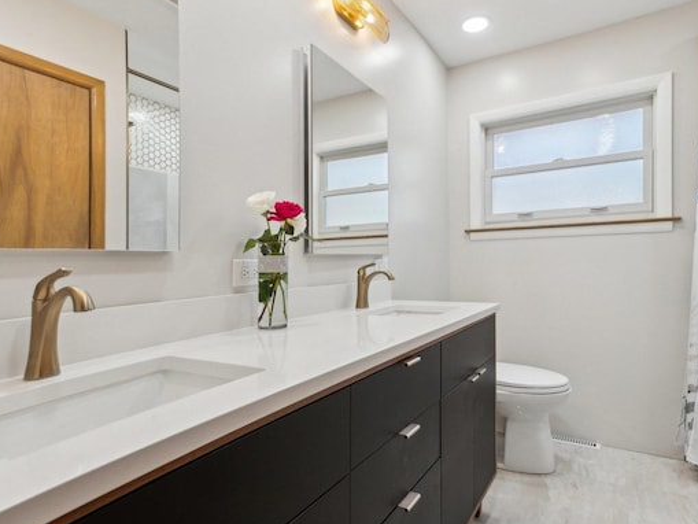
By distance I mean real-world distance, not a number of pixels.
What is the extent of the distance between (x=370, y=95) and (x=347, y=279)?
2.92 feet

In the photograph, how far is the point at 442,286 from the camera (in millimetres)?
2768

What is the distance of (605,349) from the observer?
7.80 feet

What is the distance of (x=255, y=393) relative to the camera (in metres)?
0.64

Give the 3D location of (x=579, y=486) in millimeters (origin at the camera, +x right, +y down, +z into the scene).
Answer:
(1114, 1082, 1976)

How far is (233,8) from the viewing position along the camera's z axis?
1321 mm

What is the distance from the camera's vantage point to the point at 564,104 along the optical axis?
2.48 m

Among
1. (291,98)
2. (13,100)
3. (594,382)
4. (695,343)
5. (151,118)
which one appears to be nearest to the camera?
(13,100)

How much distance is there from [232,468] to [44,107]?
0.79 m

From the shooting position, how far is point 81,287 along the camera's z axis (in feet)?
3.06

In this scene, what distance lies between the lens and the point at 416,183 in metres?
2.44

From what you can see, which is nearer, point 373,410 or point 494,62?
point 373,410

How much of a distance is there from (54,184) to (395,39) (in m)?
1.95

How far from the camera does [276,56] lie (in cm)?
149

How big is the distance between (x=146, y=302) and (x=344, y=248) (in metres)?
0.94

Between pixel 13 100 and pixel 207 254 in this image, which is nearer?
pixel 13 100

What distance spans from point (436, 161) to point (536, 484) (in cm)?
192

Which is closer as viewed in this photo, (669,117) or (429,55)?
(669,117)

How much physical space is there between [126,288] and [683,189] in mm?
2633

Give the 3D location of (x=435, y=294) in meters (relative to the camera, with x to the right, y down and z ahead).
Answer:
(0.56, 0.21, 2.66)

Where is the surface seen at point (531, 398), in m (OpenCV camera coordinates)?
(0.90, 0.67, 2.02)

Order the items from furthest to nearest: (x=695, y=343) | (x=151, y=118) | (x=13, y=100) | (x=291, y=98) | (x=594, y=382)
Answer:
1. (x=594, y=382)
2. (x=695, y=343)
3. (x=291, y=98)
4. (x=151, y=118)
5. (x=13, y=100)

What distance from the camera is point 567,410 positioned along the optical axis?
97.5 inches
